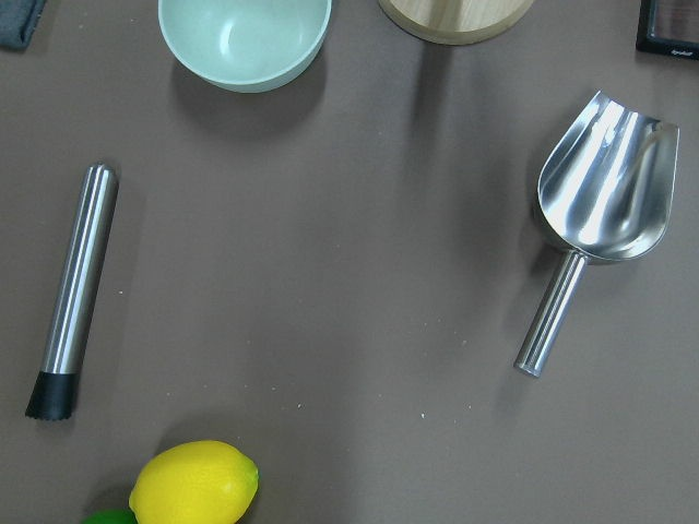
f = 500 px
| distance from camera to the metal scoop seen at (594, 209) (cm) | 38.4 |
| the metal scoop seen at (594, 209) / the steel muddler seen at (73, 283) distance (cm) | 41.2 |
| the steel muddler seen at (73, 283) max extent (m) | 0.206 |
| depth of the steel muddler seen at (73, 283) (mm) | 403 |
